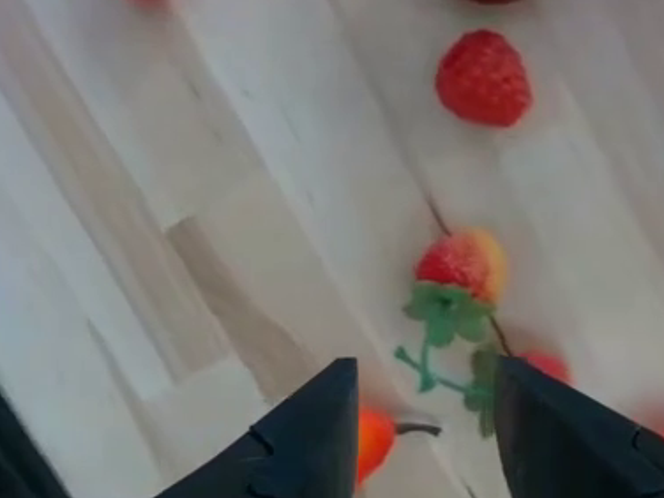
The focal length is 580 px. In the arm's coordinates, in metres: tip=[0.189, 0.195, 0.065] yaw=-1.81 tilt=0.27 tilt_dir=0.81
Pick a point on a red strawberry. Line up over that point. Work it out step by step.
Red strawberry: at (482, 87)
Spot straight below the gripper: (466, 313)
Gap right in the image ≈ 0.003 m
Gap up in the image ≈ 0.060 m
Image right, in the arm's axes = (cos(yaw), sin(yaw)) = (cos(-1.81), sin(-1.81)) = (-0.237, -0.972)
Image up, in the arm's axes = (-sin(yaw), cos(yaw)) = (0.972, -0.237)
Move = gap right × image right + gap up × image up = 0.003 × (-0.237, -0.972) + 0.060 × (0.972, -0.237) = (0.058, -0.017) m
Target = tip + move = (0.189, 0.195) + (0.058, -0.017) = (0.247, 0.178) m
Length of the move = √(0.058² + (-0.017)²) = 0.060 m
Lined up before the move (within 0.02 m)? 0.060 ≥ 0.02, so no
